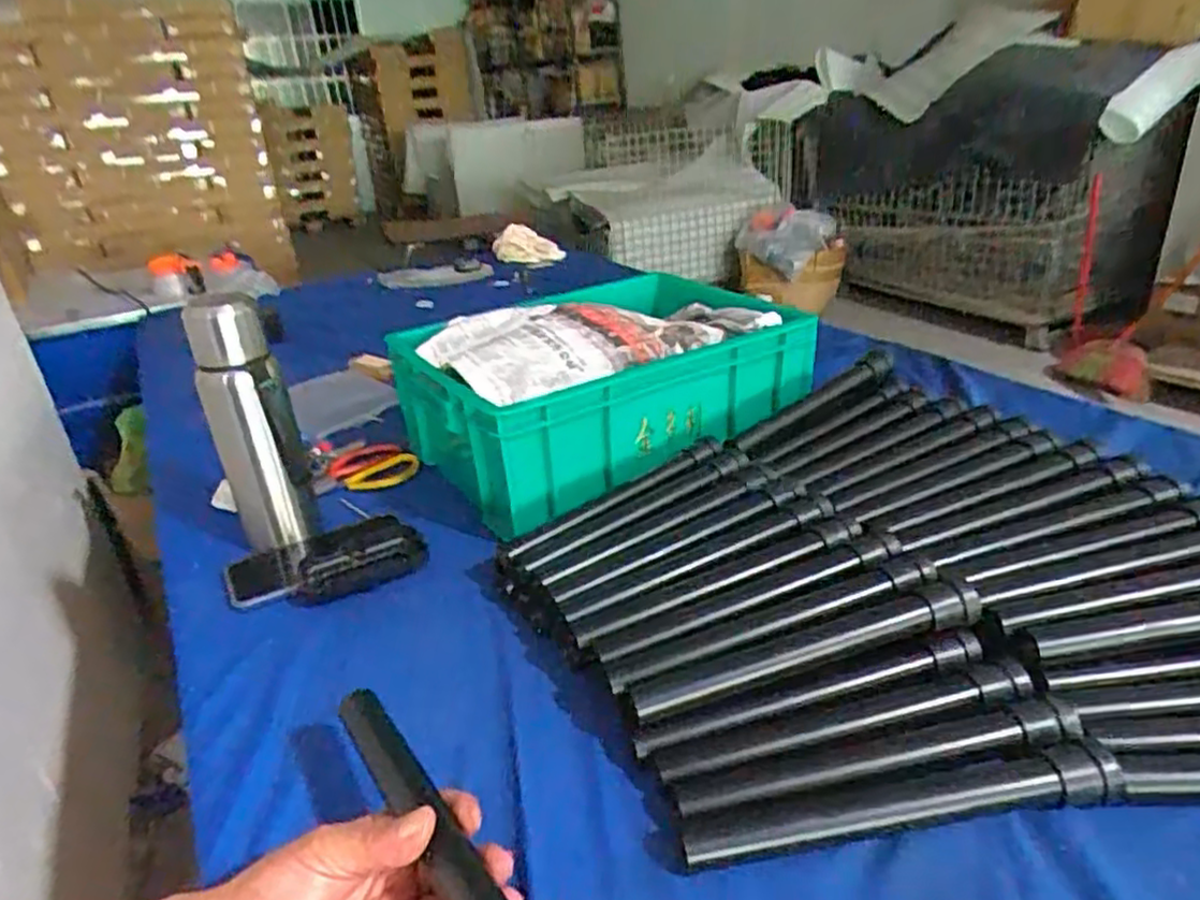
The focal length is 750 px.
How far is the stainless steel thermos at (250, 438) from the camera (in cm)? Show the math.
Opposite edges: (212, 295), (292, 546)
Actual size across the line of sight ≈ 24.3 cm
Apparent size = √((292 - 212)² + (546 - 295)²) = 263 px
Depth = focal length · actual size / apparent size = 750 · 24.3 / 263 = 69.3 cm
